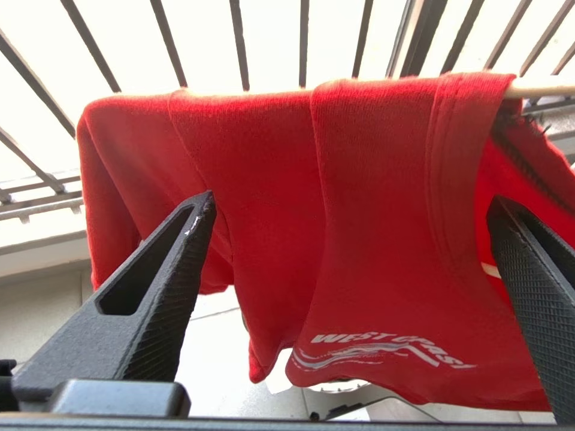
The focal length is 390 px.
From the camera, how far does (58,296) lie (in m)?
1.306

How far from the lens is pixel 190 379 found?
3.878 feet

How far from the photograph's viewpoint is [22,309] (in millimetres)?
1291

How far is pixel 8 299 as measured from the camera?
1.300 meters

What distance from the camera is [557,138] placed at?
4.079 feet
